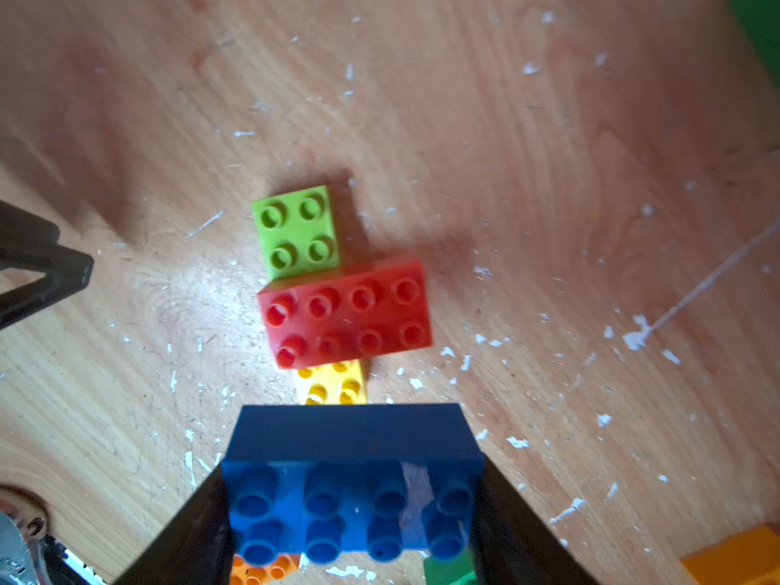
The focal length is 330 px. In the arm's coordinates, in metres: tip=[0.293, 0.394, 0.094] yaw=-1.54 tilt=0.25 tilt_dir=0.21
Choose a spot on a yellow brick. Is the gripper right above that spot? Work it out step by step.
Yellow brick: pixel (333, 382)
Spot straight below the gripper: (357, 472)
Gap right in the picture ≈ -0.014 m
Gap up in the picture ≈ -0.005 m (measured in the arm's xy plane; from this camera angle, the point appears above the landing spot)
Picture right, in the arm's axes = (cos(yaw), sin(yaw)) = (cos(-1.54), sin(-1.54)) = (0.031, -1.000)
Picture up, in the arm's axes = (-sin(yaw), cos(yaw)) = (1.000, 0.031)
Move = gap right · picture right + gap up · picture up = -0.014 · (0.031, -1.000) + (-0.005) · (1.000, 0.031) = (-0.005, 0.014) m
Target = tip + move = (0.293, 0.394) + (-0.005, 0.014) = (0.288, 0.408) m
Length of the move = √((-0.005)² + 0.014²) = 0.015 m
Lined up (within 0.02 m)? 0.015 < 0.02, so yes
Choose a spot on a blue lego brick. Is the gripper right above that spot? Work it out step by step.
Blue lego brick: pixel (401, 464)
Spot straight below the gripper: (357, 472)
Gap right in the picture ≈ 0.010 m
Gap up in the picture ≈ 0.016 m
Picture right, in the arm's axes = (cos(yaw), sin(yaw)) = (cos(-1.54), sin(-1.54)) = (0.031, -1.000)
Picture up, in the arm's axes = (-sin(yaw), cos(yaw)) = (1.000, 0.031)
Move = gap right · picture right + gap up · picture up = 0.010 · (0.031, -1.000) + 0.016 · (1.000, 0.031) = (0.016, -0.010) m
Target = tip + move = (0.293, 0.394) + (0.016, -0.010) = (0.309, 0.384) m
Length of the move = √(0.016² + (-0.010)²) = 0.019 m
Lined up (within 0.02 m)? 0.019 < 0.02, so yes
